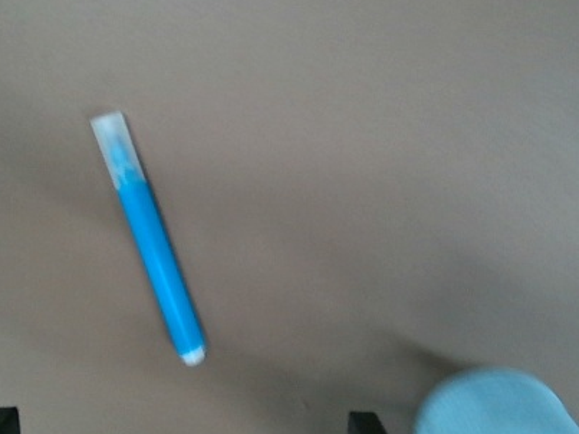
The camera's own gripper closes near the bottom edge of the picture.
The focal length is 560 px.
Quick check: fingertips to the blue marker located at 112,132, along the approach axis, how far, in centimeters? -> 11.6
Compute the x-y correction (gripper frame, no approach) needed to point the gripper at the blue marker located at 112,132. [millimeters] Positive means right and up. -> (-43, 90)
